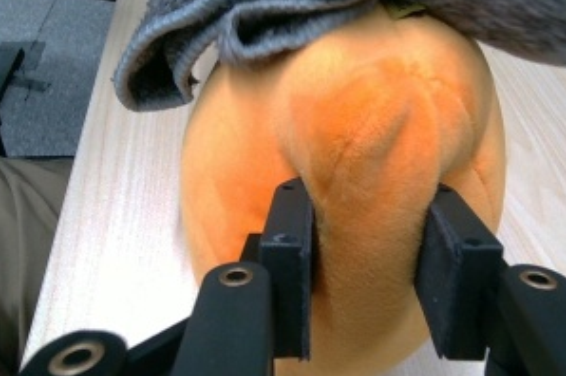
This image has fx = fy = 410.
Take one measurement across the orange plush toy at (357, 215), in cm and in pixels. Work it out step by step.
Real span ~ 7.7 cm
Edge pixels: (299, 52), (408, 354)
Span in pixels = sqrt((408 - 299)**2 + (354 - 52)**2) = 321 px
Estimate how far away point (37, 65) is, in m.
1.22
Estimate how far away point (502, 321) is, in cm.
6.8
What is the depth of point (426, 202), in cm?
8.6
